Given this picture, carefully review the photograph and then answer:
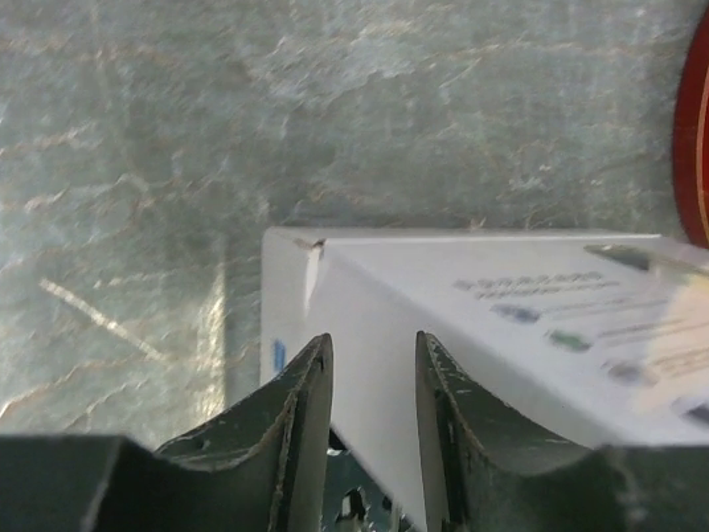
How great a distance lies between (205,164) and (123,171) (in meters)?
0.036

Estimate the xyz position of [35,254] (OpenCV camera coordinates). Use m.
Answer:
(-0.132, -0.005, 0.219)

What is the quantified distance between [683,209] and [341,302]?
1.317ft

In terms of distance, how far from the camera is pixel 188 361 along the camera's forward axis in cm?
25.9

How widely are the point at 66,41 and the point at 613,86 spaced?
1.173 ft

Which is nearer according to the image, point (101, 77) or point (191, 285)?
point (101, 77)

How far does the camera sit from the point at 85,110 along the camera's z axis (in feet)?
0.720

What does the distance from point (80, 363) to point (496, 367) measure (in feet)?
0.625

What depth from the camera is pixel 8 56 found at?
20.4 cm

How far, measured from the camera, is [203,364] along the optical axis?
0.860 ft

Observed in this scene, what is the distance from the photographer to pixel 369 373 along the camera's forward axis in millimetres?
180

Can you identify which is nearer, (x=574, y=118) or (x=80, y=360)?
(x=80, y=360)

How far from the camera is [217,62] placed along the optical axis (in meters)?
0.242

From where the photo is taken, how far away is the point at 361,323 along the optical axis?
0.185m

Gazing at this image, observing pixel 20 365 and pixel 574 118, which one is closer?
pixel 20 365

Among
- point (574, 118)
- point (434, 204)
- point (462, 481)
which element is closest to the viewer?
point (462, 481)

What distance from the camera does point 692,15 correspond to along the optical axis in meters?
0.421

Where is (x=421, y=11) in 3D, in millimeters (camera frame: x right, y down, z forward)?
(38, -142, 291)

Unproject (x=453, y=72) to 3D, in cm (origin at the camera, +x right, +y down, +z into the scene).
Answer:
(5.9, -11.5, 30.9)

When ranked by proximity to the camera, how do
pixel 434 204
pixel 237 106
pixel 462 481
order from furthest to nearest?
1. pixel 434 204
2. pixel 237 106
3. pixel 462 481

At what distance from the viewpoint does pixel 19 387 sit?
224mm

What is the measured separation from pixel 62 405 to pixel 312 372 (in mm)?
174

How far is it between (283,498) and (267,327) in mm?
187
